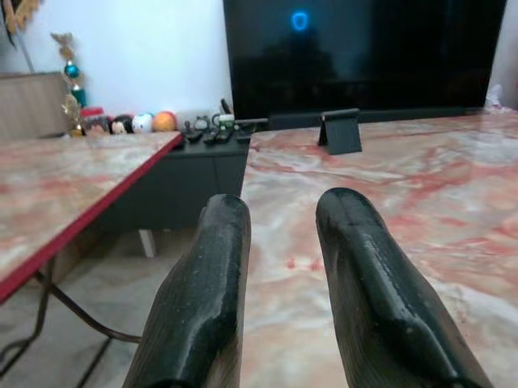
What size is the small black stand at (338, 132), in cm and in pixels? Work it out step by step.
Actual span ≈ 8.3 cm
Endpoints: (337, 111), (340, 153)
Span in the image = √((340 − 337)² + (153 − 111)²) = 42 px
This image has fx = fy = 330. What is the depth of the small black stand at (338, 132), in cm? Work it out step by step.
Depth = focal length × actual span / span in the image = 330 × 8.3 / 42 = 65.2 cm
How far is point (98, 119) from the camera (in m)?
1.469
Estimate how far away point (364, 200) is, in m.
0.094
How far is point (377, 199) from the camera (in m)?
0.441
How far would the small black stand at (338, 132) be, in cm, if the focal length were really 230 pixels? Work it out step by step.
Depth = focal length × actual span / span in the image = 230 × 8.3 / 42 = 45.5 cm
